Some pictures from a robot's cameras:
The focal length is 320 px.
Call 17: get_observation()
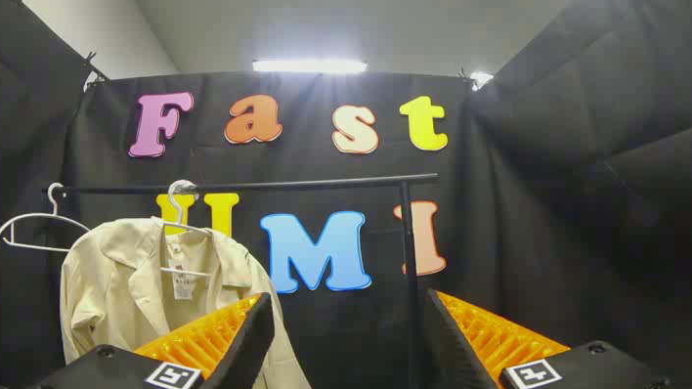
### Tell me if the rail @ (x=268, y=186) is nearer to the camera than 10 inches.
No

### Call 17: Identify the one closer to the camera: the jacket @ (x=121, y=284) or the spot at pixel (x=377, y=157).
The jacket @ (x=121, y=284)

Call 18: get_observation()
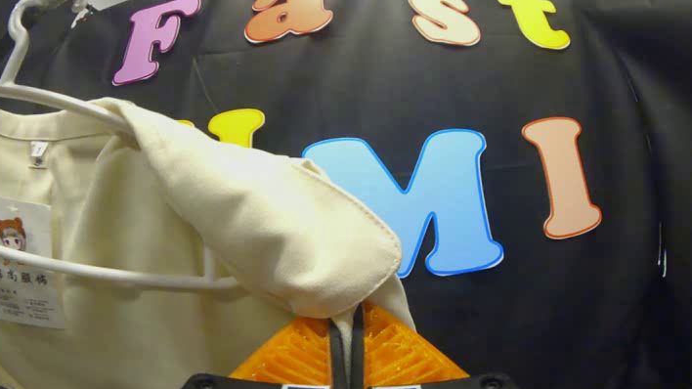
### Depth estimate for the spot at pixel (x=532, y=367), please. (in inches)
Approx. 19.1 inches

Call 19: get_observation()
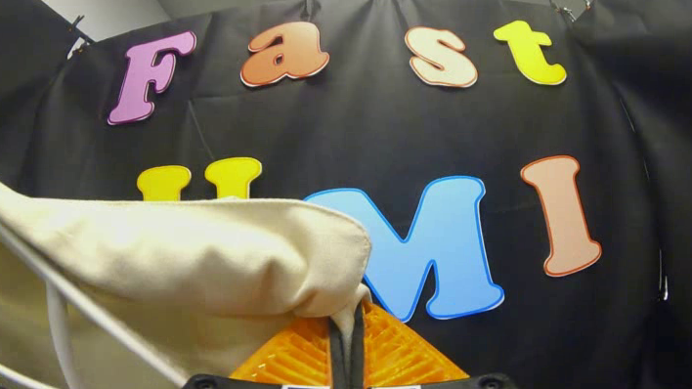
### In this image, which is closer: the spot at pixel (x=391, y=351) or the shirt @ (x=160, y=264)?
The spot at pixel (x=391, y=351)

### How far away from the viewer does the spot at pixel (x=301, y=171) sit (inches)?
Approx. 23.8 inches

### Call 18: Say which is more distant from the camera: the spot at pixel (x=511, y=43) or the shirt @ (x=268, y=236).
The spot at pixel (x=511, y=43)

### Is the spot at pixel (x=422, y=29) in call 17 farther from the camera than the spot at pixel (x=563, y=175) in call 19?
Yes

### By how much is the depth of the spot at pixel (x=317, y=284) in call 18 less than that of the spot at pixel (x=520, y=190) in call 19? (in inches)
17.5 inches

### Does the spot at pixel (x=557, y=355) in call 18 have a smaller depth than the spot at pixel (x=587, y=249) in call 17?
Yes

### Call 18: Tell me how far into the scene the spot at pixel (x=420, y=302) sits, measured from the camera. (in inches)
Approx. 20.6 inches

